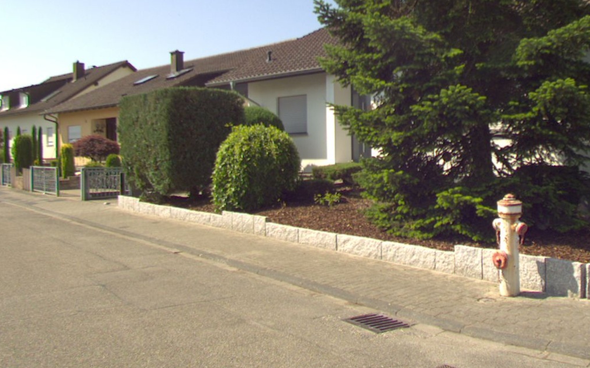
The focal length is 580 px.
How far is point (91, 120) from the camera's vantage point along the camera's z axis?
112 feet

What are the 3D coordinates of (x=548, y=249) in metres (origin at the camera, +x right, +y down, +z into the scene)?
(3.10, 0.78, 6.90)

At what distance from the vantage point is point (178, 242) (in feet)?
34.8

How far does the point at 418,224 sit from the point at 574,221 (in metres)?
2.23

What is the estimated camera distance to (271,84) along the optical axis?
1963cm

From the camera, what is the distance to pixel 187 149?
46.0ft

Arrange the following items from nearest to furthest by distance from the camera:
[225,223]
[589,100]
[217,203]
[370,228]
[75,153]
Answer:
[589,100], [370,228], [225,223], [217,203], [75,153]

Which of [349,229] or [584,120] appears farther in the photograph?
[349,229]

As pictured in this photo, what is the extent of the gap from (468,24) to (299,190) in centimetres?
535

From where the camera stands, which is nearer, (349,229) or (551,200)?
(551,200)

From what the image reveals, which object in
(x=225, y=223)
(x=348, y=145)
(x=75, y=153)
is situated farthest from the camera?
(x=75, y=153)

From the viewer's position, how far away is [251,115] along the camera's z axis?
683 inches

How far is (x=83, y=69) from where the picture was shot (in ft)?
171

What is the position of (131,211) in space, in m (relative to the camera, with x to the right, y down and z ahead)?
(-4.31, 0.69, 16.14)

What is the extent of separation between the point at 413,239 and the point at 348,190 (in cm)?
601

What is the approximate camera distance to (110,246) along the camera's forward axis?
10.6 m

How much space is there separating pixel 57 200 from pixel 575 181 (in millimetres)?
18402

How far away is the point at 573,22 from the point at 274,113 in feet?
40.0

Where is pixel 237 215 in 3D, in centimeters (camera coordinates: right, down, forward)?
(-115, 61, 1217)

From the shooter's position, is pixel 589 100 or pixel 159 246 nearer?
pixel 589 100

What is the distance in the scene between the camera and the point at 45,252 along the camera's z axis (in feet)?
33.0

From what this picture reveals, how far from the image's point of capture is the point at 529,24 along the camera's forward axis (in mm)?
8433

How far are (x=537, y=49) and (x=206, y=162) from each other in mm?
8774
